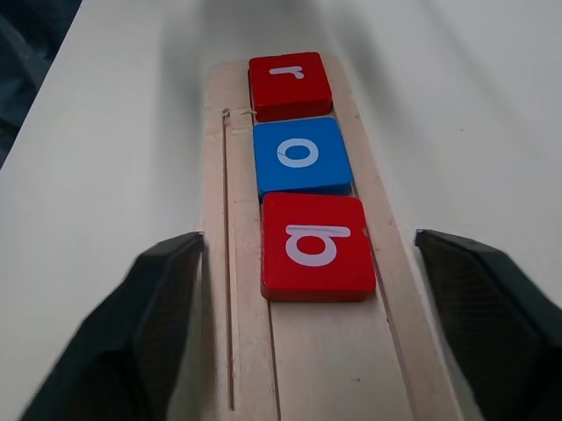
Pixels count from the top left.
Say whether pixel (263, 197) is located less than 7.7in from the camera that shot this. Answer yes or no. Yes.
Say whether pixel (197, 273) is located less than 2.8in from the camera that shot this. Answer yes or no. No.
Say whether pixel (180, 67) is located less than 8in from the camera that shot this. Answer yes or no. Yes.
